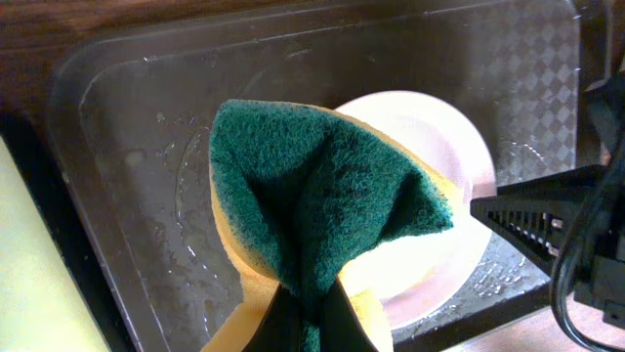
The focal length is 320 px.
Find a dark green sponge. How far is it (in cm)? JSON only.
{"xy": [324, 194], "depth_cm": 8.3}
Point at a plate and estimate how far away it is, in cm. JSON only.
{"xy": [424, 267], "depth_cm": 27.2}
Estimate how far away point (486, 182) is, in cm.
25.6
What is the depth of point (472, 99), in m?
0.250
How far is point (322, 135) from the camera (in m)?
0.084
